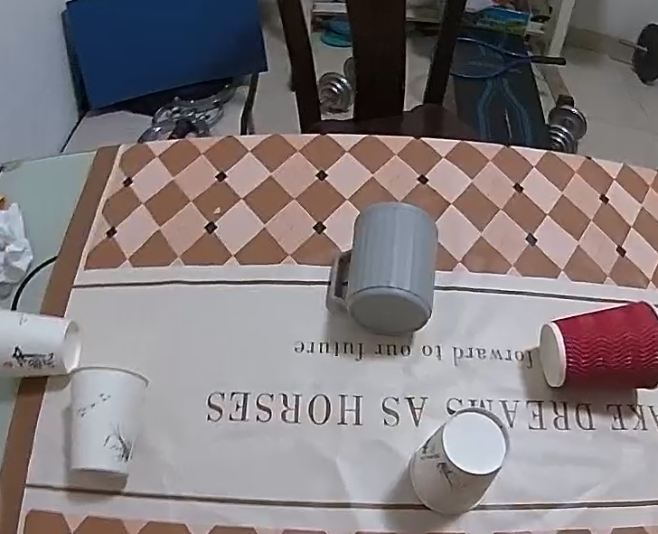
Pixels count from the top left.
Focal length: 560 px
distance camera to the grey mug located at (390, 267): 19.1 in
distance camera to the red ribbed paper cup located at (606, 348): 17.8 in
distance camera to point (645, 421): 18.8 in
distance camera to the dark wooden chair located at (376, 16): 42.0 in
distance camera to point (181, 23): 46.7 in
distance camera to the white paper cup located at (459, 463): 14.6 in
Distance (the white paper cup located at (459, 463), point (645, 421)): 9.9 in
depth of point (495, 335): 21.0 in
